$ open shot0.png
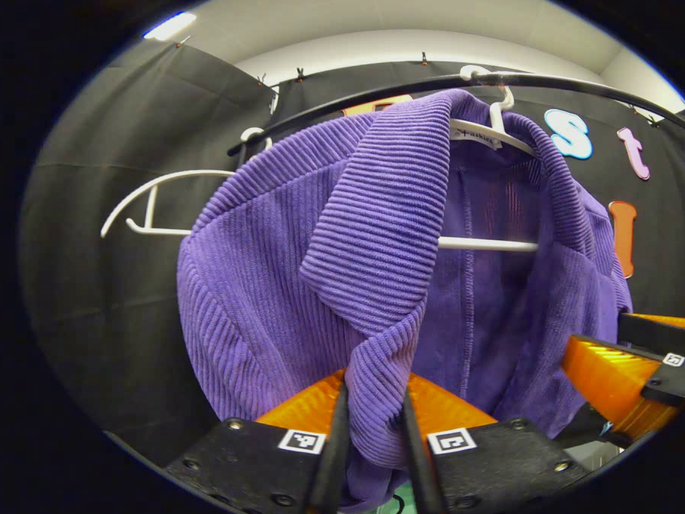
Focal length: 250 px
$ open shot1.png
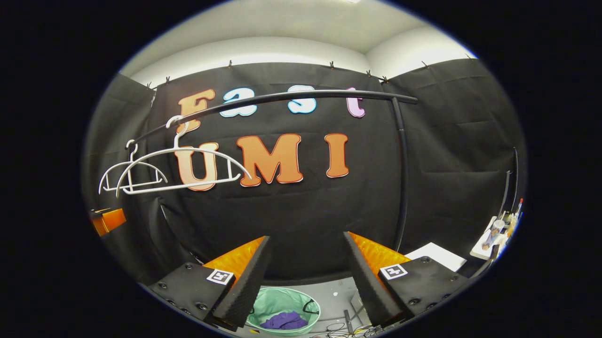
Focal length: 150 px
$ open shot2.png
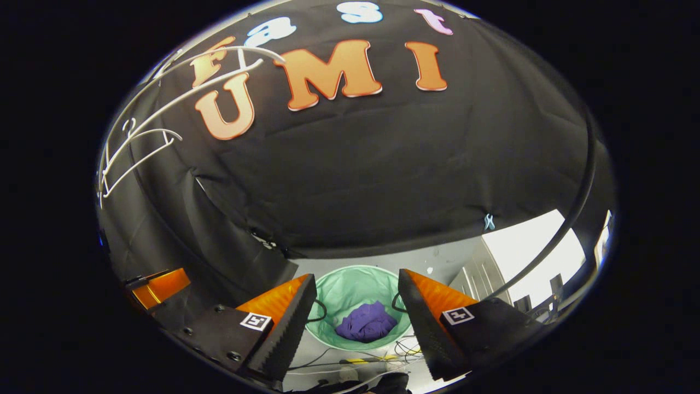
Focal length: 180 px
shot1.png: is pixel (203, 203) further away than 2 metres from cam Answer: no
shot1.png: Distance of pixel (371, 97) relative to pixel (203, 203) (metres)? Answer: 1.049 metres
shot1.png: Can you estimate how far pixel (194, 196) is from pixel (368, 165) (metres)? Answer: 1.209 metres
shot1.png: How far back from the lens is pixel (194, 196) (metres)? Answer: 0.796 metres
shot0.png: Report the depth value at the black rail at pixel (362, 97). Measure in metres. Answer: 0.209 metres
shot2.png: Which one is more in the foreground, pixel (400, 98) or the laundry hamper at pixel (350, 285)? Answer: pixel (400, 98)
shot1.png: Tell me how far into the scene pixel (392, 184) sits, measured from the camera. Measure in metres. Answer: 1.041 metres
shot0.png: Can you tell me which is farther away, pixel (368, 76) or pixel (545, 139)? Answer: pixel (368, 76)
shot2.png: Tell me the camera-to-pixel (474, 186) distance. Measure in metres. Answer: 0.888 metres
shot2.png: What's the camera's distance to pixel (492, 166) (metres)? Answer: 0.786 metres
